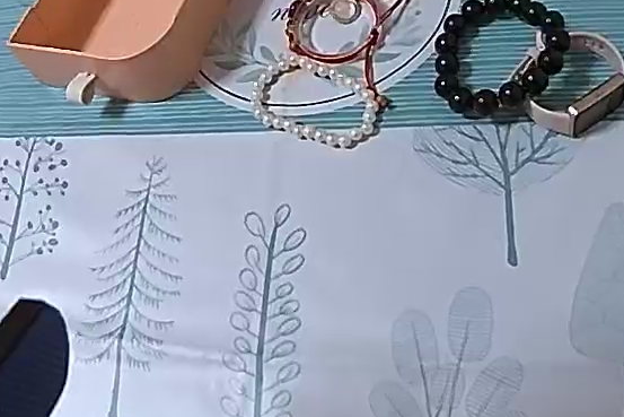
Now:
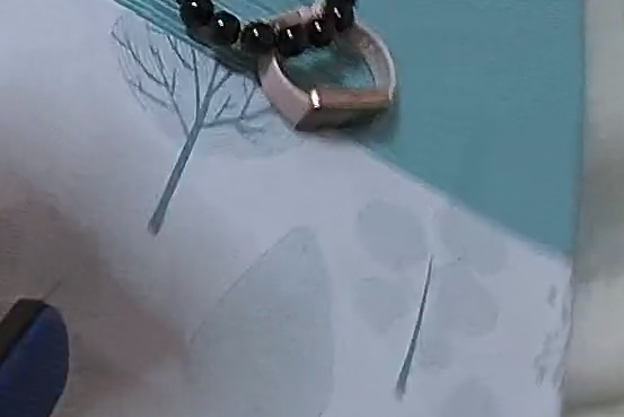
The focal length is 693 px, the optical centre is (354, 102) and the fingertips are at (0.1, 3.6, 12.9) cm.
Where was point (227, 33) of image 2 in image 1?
[490, 102]
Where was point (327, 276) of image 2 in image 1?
out of view
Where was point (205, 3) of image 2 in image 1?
[464, 92]
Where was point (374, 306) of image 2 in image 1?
out of view
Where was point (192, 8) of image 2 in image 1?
[457, 100]
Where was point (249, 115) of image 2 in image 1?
[537, 147]
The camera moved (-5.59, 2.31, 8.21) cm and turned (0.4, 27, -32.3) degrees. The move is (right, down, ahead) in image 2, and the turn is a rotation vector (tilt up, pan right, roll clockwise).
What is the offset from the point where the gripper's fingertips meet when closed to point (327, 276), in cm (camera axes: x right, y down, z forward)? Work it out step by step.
Match in image 1: out of view, so can't triangulate
Depth ≈ 28.6 cm
Right of the camera = (x − centre x) × depth / focal length = (327 − 354) × 28.6 / 693 = -1.1 cm
Down from the camera = (y − centre y) × depth / focal length = (276 − 102) × 28.6 / 693 = 7.2 cm
Offset = (right, down, depth) − fingertips = (-1.1, 7.2, 28.6) − (0.1, 3.6, 12.9) = (-1.2, 3.6, 15.7) cm
Is that point where the fingertips would close? no
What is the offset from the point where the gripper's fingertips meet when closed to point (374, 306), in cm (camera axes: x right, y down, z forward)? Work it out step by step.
Match in image 1: out of view, so can't triangulate
Depth ≈ 29.0 cm
Right of the camera ≈ 0.8 cm
Down from the camera ≈ 8.8 cm
Offset = (right, down, depth) − fingertips = (0.8, 8.8, 29.0) − (0.1, 3.6, 12.9) = (0.7, 5.2, 16.1) cm
Is that point where the fingertips would close? no
